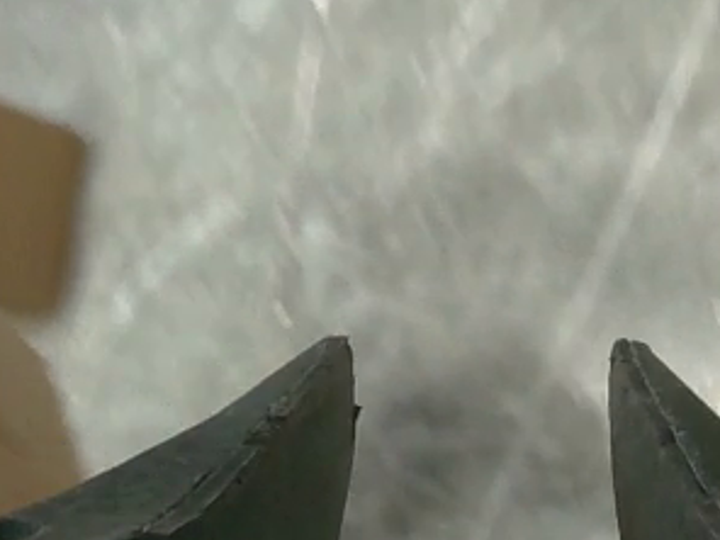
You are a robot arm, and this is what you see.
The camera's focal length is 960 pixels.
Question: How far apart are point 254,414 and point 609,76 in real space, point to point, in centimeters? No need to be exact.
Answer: 26

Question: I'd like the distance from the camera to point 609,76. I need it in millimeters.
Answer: 339

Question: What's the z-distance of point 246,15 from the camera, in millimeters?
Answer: 505

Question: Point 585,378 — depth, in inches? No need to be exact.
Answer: 12

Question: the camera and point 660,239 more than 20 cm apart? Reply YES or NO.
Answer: YES

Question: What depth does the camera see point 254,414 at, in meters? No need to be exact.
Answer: 0.11

